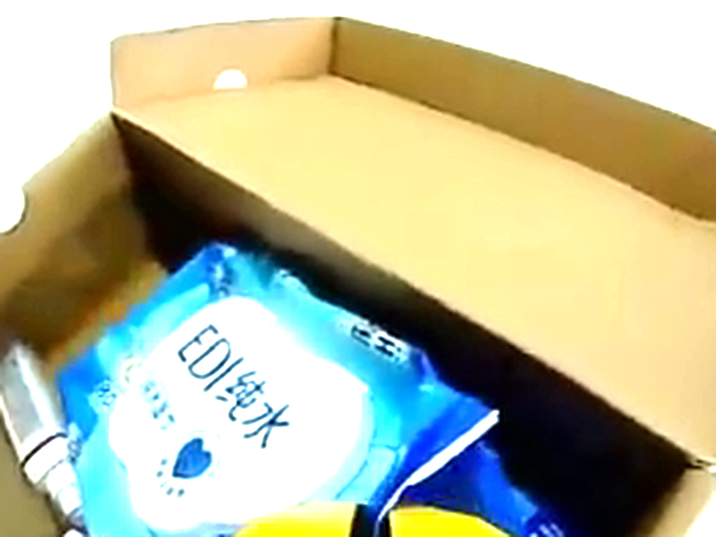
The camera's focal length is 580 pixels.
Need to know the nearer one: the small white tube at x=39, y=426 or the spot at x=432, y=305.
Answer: spot at x=432, y=305
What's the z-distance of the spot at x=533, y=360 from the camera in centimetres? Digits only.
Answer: 12.9
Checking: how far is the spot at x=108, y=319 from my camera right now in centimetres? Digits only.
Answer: 29.9
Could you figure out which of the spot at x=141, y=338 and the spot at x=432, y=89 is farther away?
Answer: spot at x=432, y=89
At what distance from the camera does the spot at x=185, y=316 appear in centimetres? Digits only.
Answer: 19.0
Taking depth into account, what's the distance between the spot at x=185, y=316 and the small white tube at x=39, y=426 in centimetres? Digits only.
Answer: 11.0
